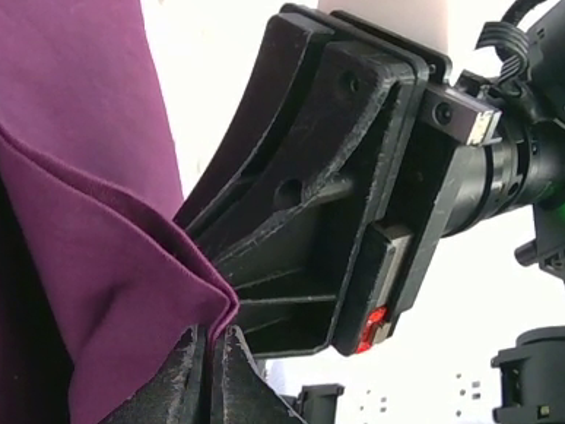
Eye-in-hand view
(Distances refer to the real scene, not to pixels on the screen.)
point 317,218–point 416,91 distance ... 5.0 centimeters
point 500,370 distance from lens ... 49.0 centimeters
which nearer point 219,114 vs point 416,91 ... point 416,91
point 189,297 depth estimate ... 14.0 centimeters
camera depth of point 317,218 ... 18.2 centimeters
